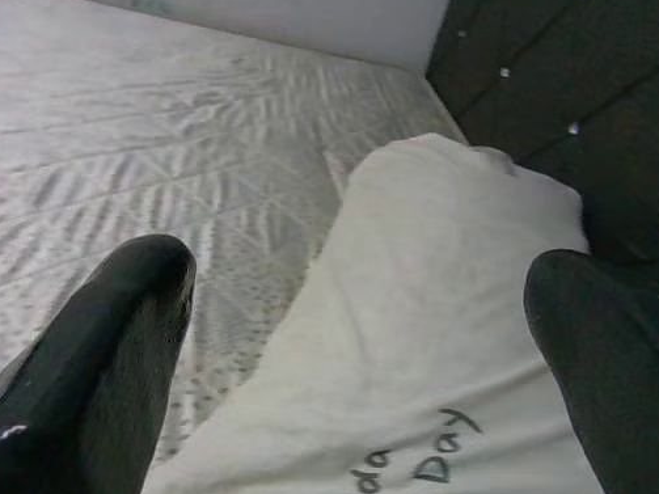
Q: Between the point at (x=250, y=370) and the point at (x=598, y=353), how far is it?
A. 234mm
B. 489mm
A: B. 489mm
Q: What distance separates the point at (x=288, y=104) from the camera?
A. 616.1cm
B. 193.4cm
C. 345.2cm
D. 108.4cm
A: D. 108.4cm
